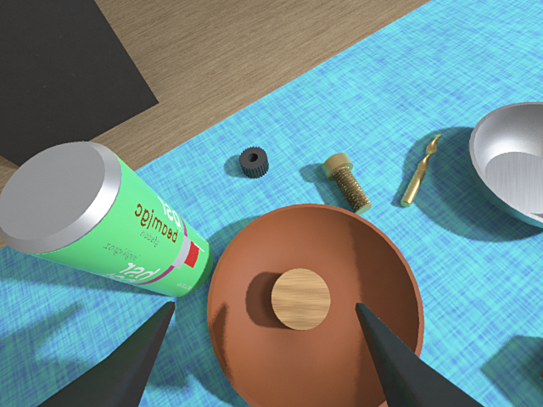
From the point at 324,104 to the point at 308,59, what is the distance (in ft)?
4.49

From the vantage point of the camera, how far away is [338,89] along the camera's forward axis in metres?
0.30

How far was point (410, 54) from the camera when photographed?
12.12 inches

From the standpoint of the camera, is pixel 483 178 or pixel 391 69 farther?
pixel 391 69

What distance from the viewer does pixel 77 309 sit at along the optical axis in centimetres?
22.3

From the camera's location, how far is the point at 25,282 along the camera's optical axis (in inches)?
9.41

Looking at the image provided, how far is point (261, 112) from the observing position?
0.30m

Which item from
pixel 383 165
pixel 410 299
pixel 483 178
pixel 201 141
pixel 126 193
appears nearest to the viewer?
pixel 126 193

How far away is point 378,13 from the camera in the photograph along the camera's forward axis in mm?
1574

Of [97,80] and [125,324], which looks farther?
[97,80]

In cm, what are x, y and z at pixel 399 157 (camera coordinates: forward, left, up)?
(25.1, -11.9, 4.3)

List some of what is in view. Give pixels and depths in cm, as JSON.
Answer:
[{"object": "can", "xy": [101, 220], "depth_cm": 10.5}, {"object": "gear", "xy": [254, 167], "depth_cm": 24.4}, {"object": "bolt", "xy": [346, 181], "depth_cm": 22.4}, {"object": "cylinder", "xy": [300, 299], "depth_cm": 18.0}, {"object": "bowl", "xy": [327, 348], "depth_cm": 18.6}]

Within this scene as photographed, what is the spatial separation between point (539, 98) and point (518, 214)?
161mm

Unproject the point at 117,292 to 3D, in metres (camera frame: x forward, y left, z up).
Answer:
(0.225, 0.128, -0.075)

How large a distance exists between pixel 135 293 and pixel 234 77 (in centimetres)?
147.2

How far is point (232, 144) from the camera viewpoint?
0.28 meters

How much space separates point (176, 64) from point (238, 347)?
5.766 ft

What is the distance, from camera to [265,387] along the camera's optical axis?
16.8 cm
